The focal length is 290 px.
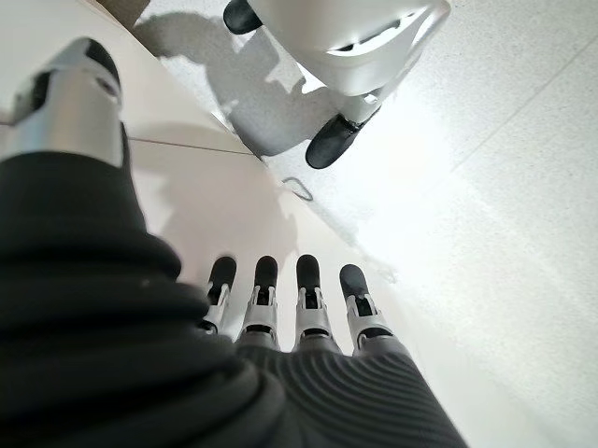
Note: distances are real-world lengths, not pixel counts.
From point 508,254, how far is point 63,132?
707mm

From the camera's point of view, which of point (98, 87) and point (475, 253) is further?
point (475, 253)

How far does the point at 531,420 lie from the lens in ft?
1.89

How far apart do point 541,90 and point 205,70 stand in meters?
0.61

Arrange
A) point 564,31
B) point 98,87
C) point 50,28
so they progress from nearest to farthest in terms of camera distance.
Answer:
point 98,87 → point 50,28 → point 564,31

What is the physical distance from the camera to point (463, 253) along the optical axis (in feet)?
1.91

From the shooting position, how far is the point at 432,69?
0.55 metres

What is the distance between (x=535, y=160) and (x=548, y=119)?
0.07 metres

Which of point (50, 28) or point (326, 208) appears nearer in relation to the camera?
point (50, 28)

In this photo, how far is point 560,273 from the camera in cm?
56.3

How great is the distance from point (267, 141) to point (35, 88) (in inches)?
21.81

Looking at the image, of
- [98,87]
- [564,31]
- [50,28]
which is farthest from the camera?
[564,31]

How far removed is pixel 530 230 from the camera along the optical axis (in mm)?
562

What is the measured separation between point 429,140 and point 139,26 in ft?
2.03

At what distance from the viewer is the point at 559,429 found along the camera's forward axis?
57.2cm

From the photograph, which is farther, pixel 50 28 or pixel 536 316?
pixel 536 316

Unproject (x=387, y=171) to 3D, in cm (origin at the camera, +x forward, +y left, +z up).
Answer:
(58.3, -21.3, 7.1)

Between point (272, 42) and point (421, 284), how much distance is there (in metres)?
0.56

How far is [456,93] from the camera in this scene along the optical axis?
1.794ft

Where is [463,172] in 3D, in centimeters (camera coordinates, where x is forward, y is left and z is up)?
(56.4, -34.6, 6.6)

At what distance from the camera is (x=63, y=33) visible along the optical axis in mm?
262

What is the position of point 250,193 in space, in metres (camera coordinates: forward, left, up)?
(0.323, 0.032, 0.015)

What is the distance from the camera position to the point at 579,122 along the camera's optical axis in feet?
1.72
